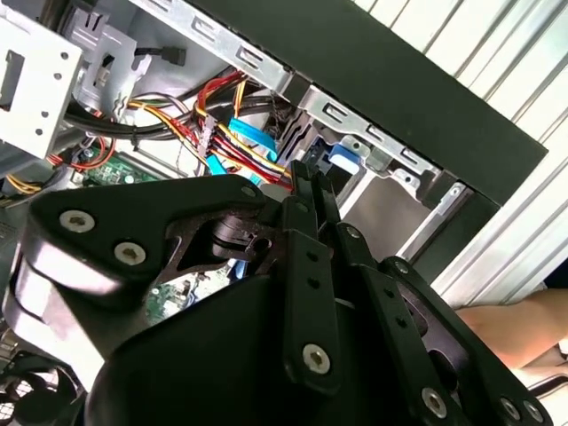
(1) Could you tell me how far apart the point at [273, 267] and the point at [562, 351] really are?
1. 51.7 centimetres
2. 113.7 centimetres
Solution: 1.
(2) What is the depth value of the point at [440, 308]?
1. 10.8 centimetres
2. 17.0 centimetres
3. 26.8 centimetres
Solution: 1.
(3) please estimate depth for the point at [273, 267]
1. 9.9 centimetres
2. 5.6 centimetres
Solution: 1.
